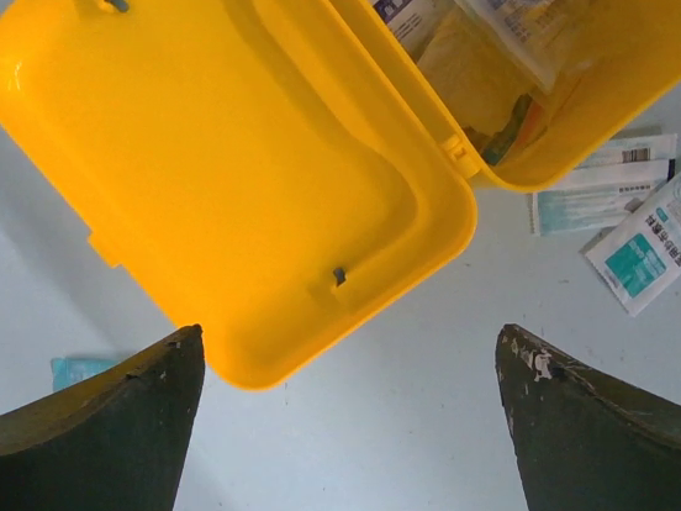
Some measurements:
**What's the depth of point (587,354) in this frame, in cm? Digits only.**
37.1

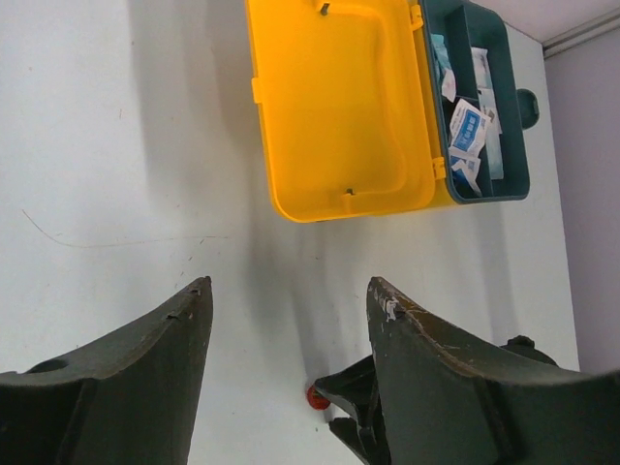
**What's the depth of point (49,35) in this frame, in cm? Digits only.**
31.5

